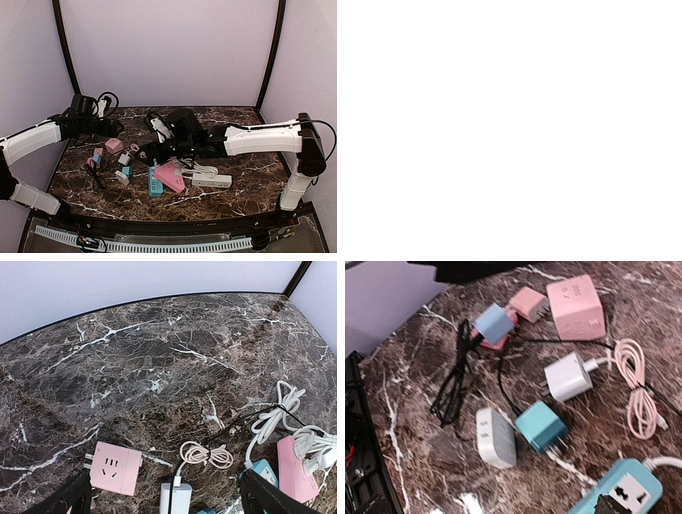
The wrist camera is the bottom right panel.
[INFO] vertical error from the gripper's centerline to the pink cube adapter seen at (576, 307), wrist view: 3.2cm up
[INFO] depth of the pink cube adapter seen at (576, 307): 29.4cm
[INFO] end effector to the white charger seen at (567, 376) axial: 19.8cm
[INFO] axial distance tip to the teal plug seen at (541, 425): 16.6cm
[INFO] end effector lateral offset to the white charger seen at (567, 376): 8.1cm to the right
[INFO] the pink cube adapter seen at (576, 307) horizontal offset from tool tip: 9.6cm to the right
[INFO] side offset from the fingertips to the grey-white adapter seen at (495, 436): 0.3cm to the right
